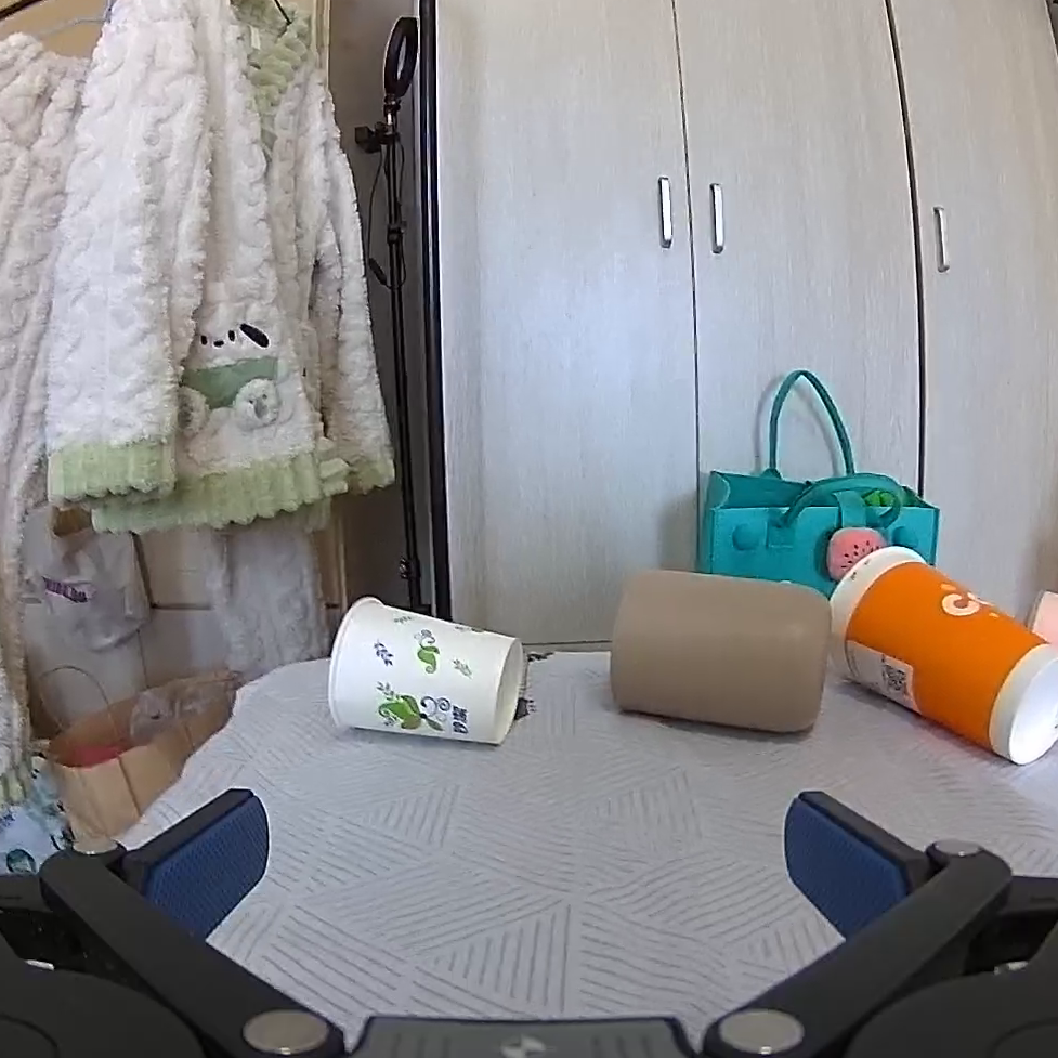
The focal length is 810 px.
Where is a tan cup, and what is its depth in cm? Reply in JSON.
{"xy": [718, 651], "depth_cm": 38.3}
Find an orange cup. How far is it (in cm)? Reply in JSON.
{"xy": [947, 651], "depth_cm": 36.8}
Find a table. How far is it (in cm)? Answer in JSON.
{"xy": [563, 893], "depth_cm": 27.2}
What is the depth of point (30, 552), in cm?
112.8
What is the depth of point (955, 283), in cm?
101.4
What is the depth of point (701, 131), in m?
0.959
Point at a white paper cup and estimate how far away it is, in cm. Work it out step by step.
Position in the image: (423, 671)
Edges: (420, 736), (434, 618)
Apparent size = sqrt((434 - 420)^2 + (736 - 618)^2) = 119 px
Real size: about 5.7 cm
Distance from the camera = focal length * real size / apparent size = 810 * 5.7 / 119 = 38.8 cm
